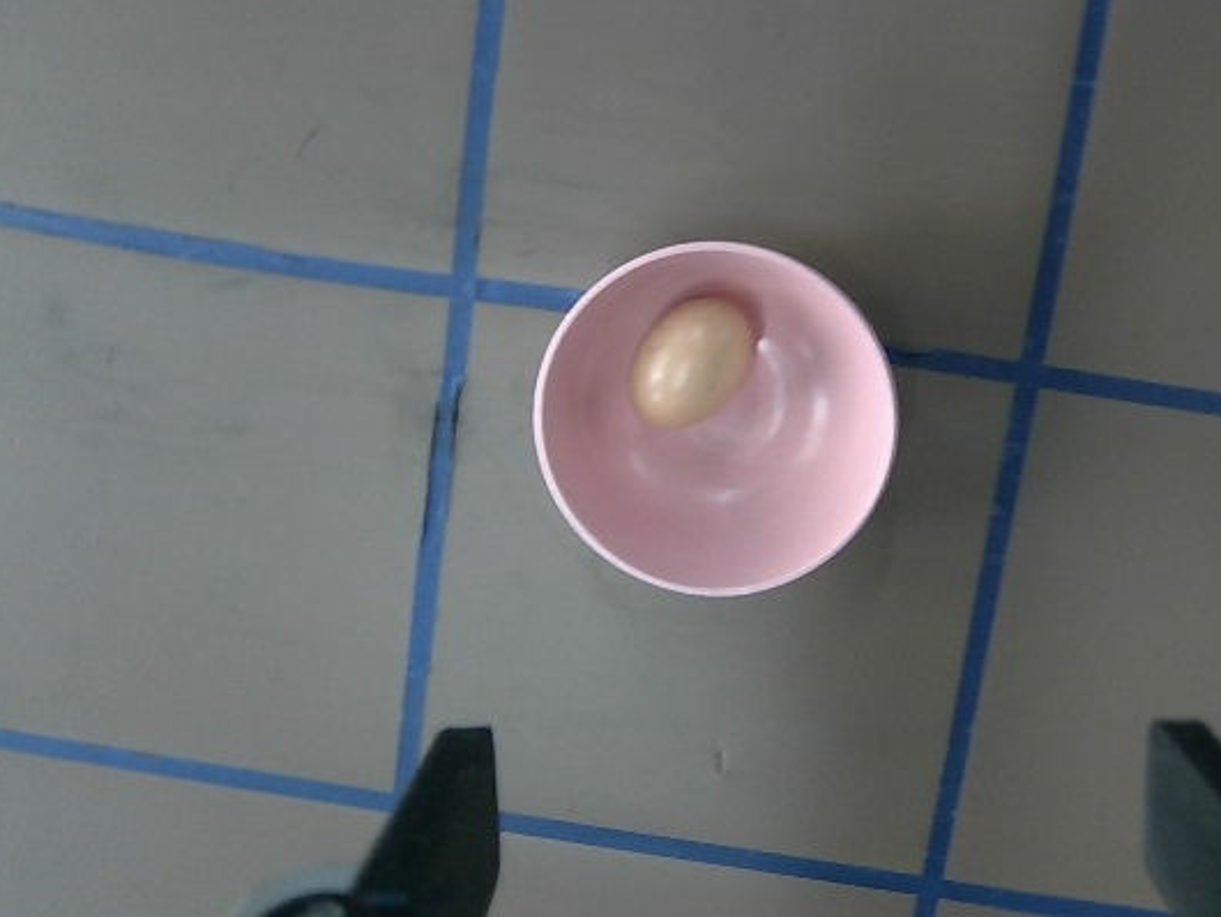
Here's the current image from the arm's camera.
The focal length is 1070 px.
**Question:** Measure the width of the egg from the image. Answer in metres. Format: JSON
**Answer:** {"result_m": 0.059}

